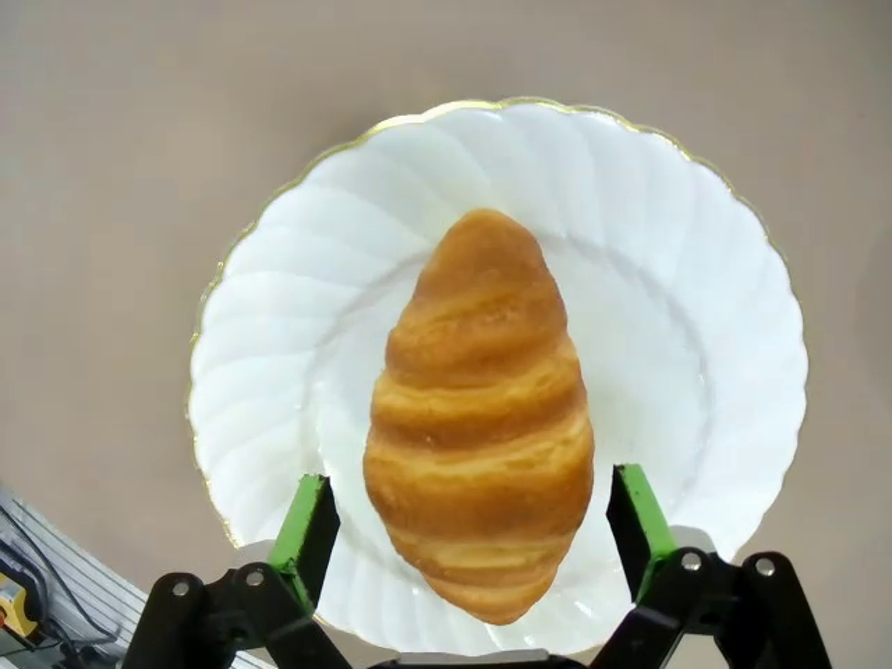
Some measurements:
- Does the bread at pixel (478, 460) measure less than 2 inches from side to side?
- no
